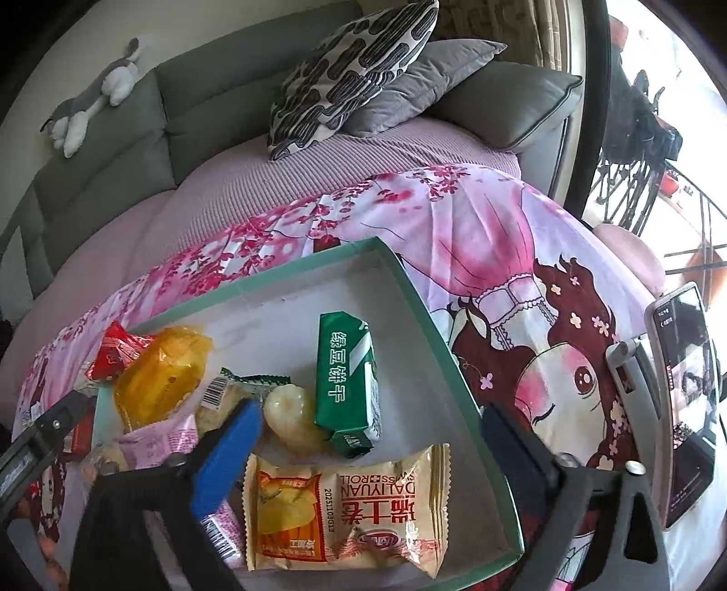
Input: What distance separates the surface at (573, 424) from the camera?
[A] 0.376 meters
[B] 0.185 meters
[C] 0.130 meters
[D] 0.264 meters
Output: [C]
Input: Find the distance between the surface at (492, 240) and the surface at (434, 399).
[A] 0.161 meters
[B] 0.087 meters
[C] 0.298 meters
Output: [A]
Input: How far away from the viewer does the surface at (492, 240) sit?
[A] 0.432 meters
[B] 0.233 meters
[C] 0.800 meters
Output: [B]
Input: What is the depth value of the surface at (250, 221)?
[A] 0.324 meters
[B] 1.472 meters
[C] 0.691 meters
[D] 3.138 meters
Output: [A]
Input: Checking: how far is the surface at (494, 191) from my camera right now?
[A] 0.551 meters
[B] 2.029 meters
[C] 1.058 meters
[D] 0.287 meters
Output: [D]
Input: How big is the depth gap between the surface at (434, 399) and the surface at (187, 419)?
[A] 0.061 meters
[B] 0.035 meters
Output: [B]
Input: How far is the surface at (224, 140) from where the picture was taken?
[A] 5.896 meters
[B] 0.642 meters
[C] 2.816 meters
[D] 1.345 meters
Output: [B]
